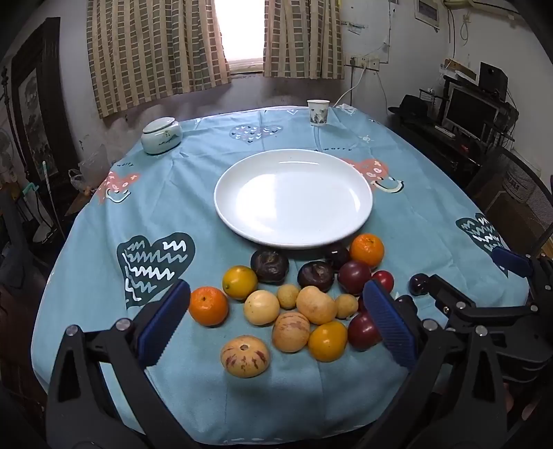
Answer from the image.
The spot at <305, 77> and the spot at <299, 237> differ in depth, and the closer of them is the spot at <299, 237>.
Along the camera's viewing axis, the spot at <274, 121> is 664 millimetres out.
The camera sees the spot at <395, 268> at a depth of 252 millimetres.
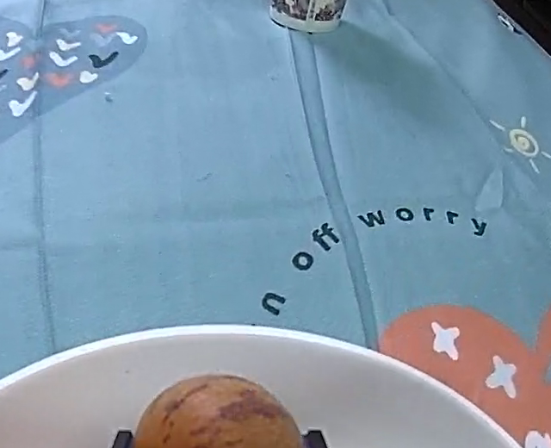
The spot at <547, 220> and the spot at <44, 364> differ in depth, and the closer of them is the spot at <44, 364>.
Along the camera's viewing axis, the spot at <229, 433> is 91 millimetres out.
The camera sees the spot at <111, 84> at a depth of 292 millimetres.
